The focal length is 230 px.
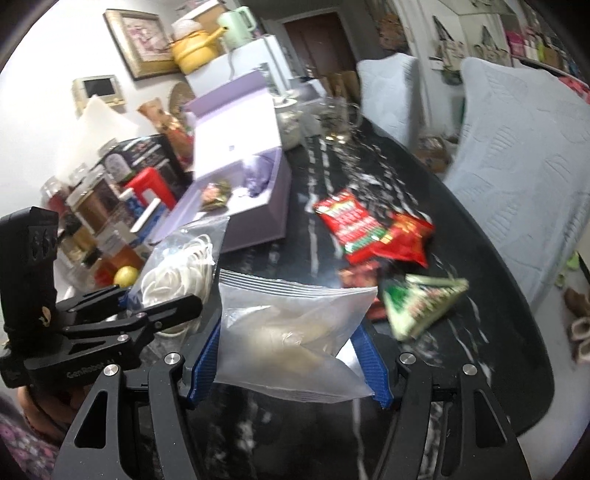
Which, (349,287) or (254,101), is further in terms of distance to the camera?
(254,101)

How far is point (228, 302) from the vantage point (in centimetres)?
11.1

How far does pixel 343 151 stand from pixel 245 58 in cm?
87.4

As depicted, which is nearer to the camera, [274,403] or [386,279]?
[274,403]

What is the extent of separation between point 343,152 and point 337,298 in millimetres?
437

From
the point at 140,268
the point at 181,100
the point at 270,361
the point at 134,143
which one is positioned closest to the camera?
the point at 270,361

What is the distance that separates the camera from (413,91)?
464mm

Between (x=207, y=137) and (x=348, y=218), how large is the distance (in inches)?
17.16

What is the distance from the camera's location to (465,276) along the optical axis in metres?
0.174

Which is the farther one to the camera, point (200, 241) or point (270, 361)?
point (200, 241)

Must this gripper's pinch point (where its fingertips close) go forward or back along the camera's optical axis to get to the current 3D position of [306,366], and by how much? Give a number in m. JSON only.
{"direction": "back", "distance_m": 0.044}

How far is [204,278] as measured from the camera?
161 mm

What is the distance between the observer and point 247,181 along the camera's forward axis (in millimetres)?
415

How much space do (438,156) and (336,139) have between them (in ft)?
4.548

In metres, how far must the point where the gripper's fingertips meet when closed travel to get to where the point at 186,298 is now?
0.076

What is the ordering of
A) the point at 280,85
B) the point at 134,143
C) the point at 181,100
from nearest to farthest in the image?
the point at 134,143
the point at 181,100
the point at 280,85

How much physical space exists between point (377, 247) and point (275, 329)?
15.3 centimetres

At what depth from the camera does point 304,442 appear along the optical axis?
0.130 m

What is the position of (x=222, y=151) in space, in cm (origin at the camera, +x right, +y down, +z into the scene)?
(-15.6, -23.2, 47.2)

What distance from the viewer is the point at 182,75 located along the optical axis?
921mm

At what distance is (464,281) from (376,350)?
5.21 inches

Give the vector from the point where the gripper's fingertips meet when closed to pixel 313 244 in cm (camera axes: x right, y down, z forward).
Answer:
(2.8, -4.5, 15.2)

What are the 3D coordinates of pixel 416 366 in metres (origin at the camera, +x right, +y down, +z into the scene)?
(0.046, 0.041, 0.066)

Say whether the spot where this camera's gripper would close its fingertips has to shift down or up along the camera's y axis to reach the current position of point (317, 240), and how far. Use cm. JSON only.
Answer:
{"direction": "up", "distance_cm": 5.0}

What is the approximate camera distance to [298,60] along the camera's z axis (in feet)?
8.843

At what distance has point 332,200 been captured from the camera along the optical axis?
320mm

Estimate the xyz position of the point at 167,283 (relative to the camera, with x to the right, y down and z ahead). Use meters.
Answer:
(-0.095, 0.025, 0.157)
